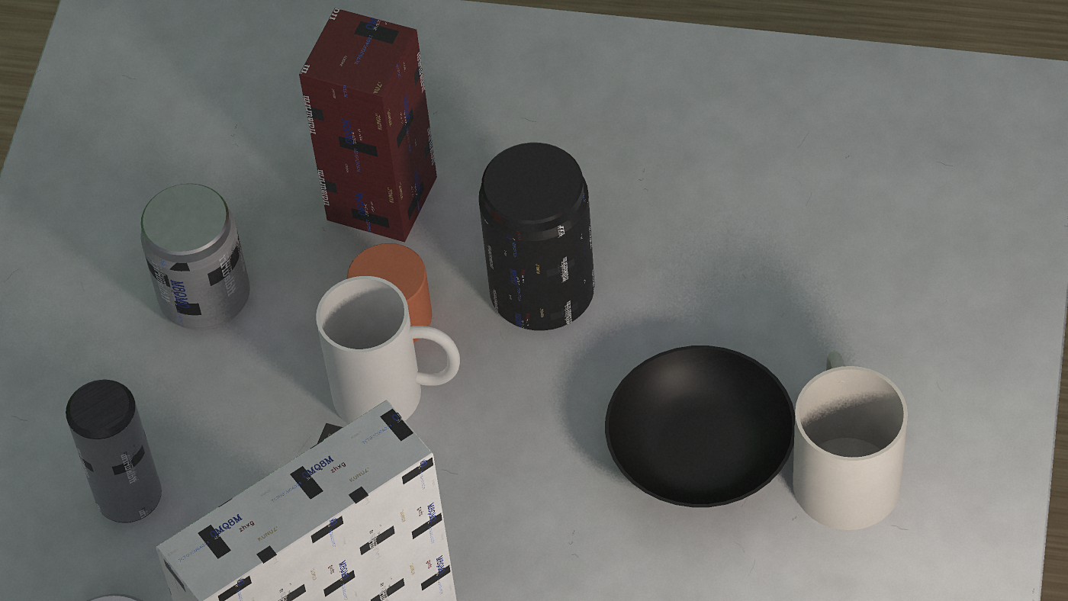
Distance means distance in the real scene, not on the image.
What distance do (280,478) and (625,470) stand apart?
40.0 cm

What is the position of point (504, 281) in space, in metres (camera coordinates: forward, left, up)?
(2.371, 0.024, 0.015)

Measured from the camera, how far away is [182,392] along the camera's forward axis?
2.40 m

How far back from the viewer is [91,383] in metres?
2.25

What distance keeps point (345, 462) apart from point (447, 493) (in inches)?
14.10

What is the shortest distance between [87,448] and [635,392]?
1.425ft

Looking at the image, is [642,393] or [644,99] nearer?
[642,393]

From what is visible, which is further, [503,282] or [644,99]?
[644,99]

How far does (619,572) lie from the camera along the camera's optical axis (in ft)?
7.51

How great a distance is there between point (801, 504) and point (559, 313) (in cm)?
25.5

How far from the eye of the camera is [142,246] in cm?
249.0

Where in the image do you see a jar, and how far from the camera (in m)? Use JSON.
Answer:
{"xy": [194, 256], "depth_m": 2.353}

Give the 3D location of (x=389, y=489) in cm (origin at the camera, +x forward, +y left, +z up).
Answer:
(198.3, 9.7, -12.6)

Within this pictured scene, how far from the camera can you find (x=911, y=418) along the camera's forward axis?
2353 mm

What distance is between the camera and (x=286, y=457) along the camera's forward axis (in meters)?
2.36

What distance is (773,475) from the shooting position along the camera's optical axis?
2.29 m

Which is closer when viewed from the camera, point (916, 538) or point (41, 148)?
point (916, 538)

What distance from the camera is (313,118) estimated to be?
7.796 feet
